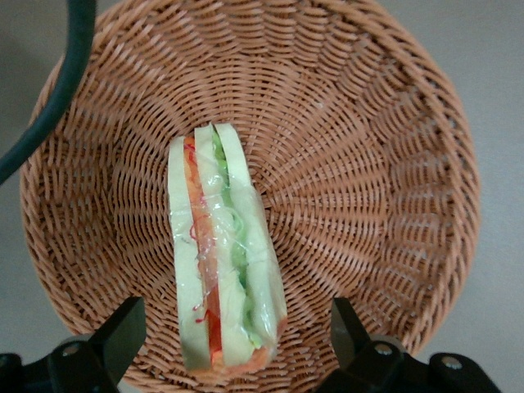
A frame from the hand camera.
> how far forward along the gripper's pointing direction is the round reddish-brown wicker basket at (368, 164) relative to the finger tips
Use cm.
7.6 centimeters
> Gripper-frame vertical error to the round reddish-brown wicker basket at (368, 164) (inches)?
up: 2.6 inches
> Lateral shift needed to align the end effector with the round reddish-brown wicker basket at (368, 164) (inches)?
right: 3.5 inches
